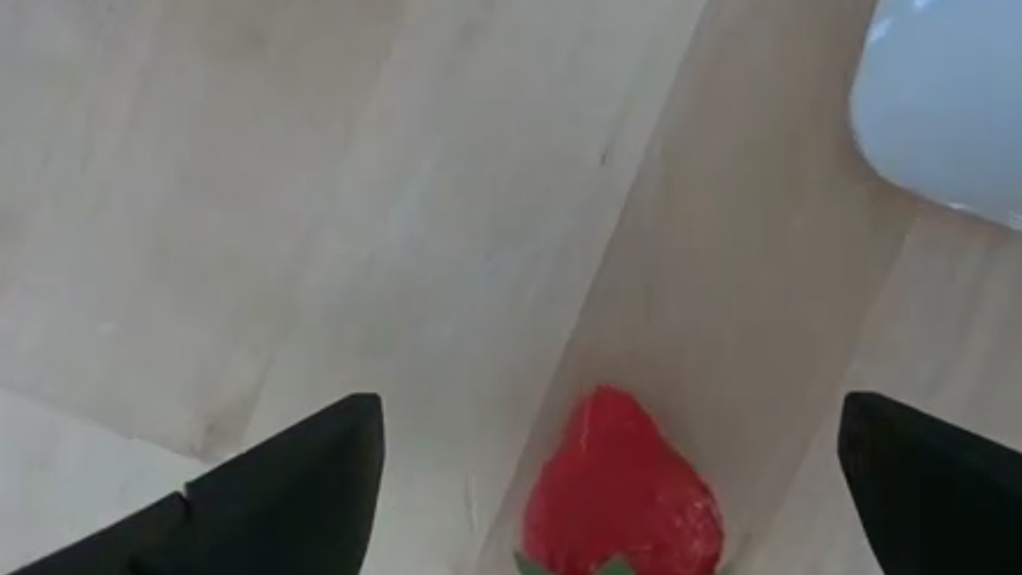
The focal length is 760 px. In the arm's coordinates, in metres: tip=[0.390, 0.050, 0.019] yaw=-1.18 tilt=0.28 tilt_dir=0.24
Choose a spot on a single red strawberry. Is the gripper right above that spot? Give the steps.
Single red strawberry: at (618, 494)
Where the gripper would land: (611, 413)
Offset right in the image ≈ 0.000 m
Offset up in the image ≈ -0.011 m
Image right, in the arm's axes = (cos(yaw), sin(yaw)) = (cos(-1.18), sin(-1.18)) = (0.381, -0.925)
Image up, in the arm's axes = (-sin(yaw), cos(yaw)) = (0.925, 0.381)
Move = offset right · image right + offset up · image up = 0.000 · (0.381, -0.925) + (-0.011) · (0.925, 0.381) = (-0.010, -0.004) m
Goal = tip + move = (0.390, 0.050) + (-0.010, -0.004) = (0.380, 0.046) m
Length of the move = √((-0.010)² + (-0.004)²) = 0.011 m
Lined up (within 0.02 m)? 0.011 < 0.02, so yes
